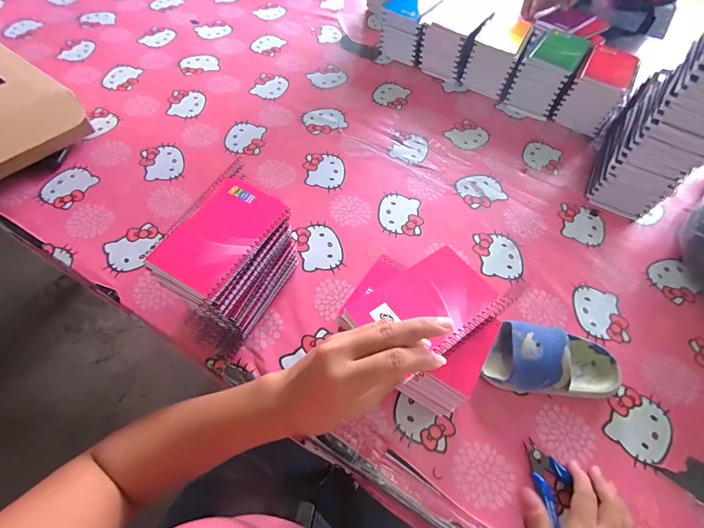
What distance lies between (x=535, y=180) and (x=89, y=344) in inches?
64.78

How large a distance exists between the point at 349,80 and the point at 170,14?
0.48 meters

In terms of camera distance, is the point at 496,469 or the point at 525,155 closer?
the point at 496,469

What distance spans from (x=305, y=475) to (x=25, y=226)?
1.856ft

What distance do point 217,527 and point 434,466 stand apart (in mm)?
235

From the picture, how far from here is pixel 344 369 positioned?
22.2cm

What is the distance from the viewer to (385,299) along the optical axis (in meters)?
0.31

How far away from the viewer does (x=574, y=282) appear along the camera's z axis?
49.8 centimetres

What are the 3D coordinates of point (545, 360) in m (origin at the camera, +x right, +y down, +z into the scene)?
(0.222, 0.111, 0.386)

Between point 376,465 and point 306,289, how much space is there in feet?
0.76

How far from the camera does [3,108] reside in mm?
516

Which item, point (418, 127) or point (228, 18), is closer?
point (418, 127)

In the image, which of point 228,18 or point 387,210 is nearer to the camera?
point 387,210

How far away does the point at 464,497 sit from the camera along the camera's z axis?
1.180 ft

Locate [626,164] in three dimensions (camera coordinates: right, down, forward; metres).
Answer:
(0.419, -0.152, 0.512)

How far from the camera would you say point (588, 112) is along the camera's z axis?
0.64 m

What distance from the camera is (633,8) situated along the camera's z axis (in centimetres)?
81.5

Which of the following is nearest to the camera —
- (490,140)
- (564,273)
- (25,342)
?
(564,273)

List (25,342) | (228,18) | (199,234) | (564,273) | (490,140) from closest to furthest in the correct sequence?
(199,234) → (564,273) → (490,140) → (228,18) → (25,342)

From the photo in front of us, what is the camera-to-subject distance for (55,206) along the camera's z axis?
0.52 m

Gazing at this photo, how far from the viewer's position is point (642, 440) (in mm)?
396

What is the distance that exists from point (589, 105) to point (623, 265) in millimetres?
324

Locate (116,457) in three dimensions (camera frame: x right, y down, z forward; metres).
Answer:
(-0.195, 0.160, 0.278)
